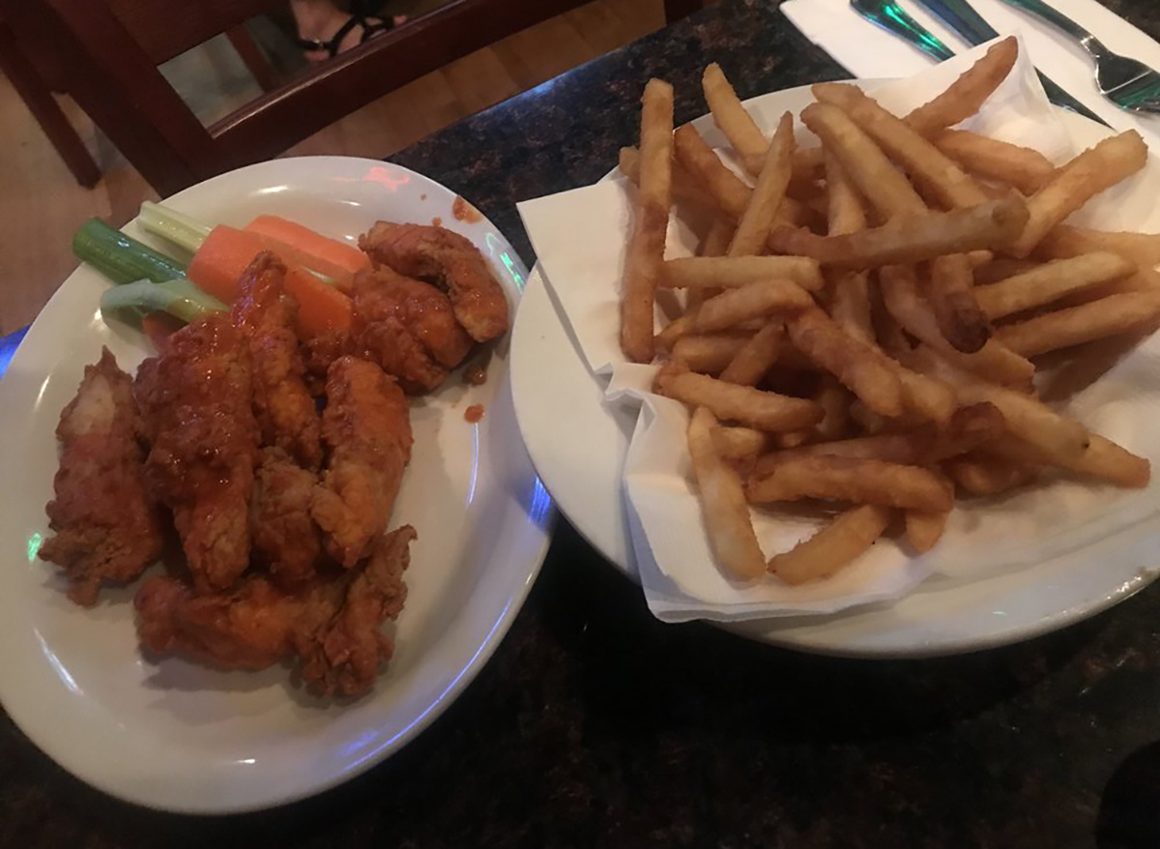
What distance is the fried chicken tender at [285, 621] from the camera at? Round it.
approx. 45 cm
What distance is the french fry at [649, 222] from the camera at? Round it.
approx. 44 cm
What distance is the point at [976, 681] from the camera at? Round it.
approx. 42 cm
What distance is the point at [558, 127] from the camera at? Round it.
approx. 59 cm
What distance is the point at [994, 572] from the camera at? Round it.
approx. 37 cm
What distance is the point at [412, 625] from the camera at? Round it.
approx. 47 cm
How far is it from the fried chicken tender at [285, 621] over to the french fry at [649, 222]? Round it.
approx. 20 cm
